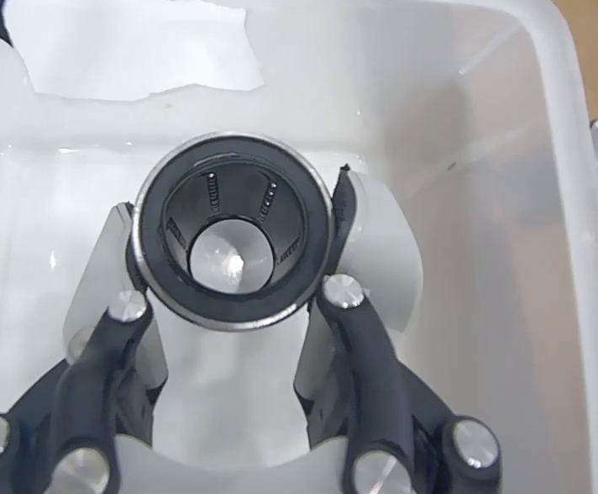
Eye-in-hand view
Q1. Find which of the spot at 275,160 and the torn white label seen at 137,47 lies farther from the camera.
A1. The torn white label seen at 137,47 is farther.

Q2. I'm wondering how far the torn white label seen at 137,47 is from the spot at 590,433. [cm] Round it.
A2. About 21 cm.

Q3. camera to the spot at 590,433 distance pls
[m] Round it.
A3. Maybe 0.10 m.

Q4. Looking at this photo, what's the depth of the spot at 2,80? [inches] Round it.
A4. Its depth is about 5 in.

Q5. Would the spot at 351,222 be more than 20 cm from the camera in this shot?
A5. no

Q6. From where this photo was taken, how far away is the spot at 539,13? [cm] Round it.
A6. It's about 10 cm away.

